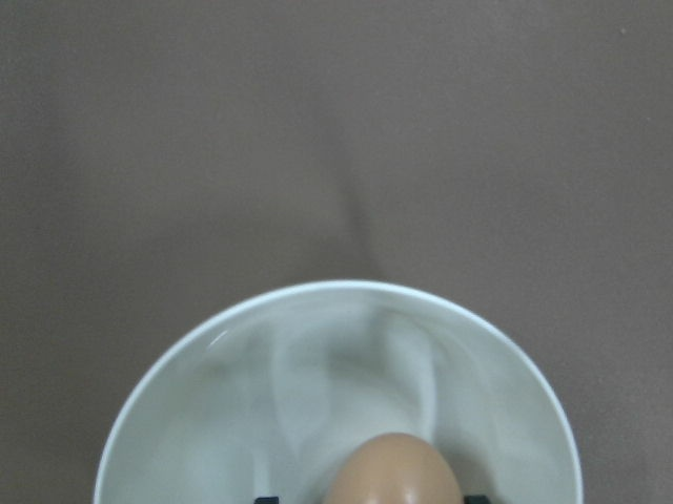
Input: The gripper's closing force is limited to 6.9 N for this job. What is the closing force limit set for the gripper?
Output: 6.9 N
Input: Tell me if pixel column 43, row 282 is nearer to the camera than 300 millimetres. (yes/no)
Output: Yes.
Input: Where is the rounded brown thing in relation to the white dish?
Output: The brown egg is inside the white bowl.
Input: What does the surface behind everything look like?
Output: A plain, dull grey-brown surface
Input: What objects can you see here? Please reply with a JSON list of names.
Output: ["white bowl", "brown egg", "dark gripper tips"]
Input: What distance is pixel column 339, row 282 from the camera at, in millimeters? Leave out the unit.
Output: 164
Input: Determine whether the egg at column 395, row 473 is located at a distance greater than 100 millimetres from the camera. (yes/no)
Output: Yes.
